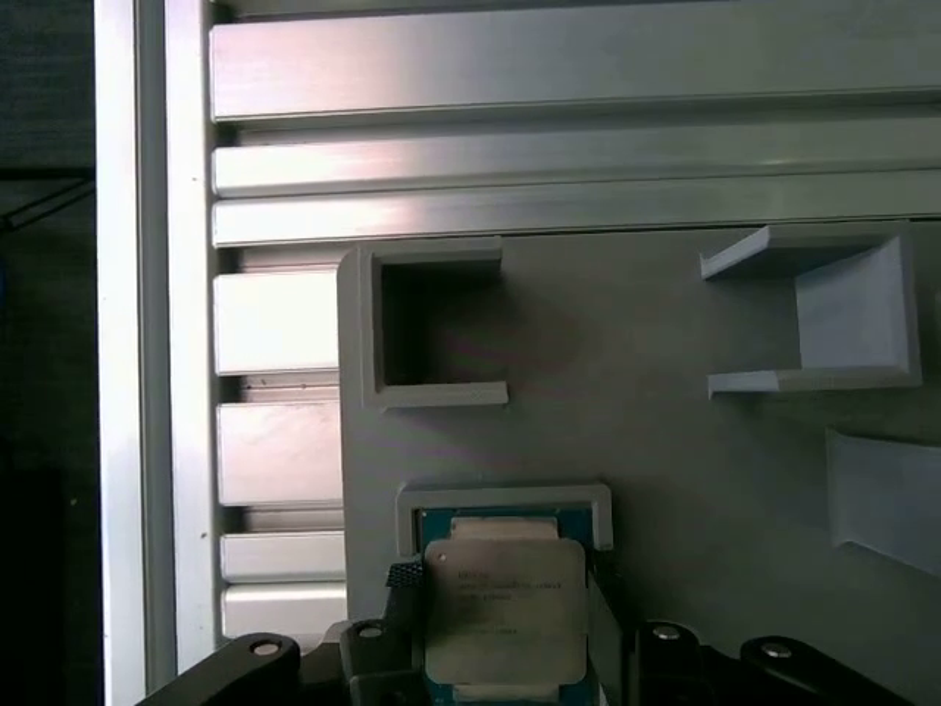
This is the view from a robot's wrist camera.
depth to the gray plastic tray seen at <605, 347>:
17.1 cm.
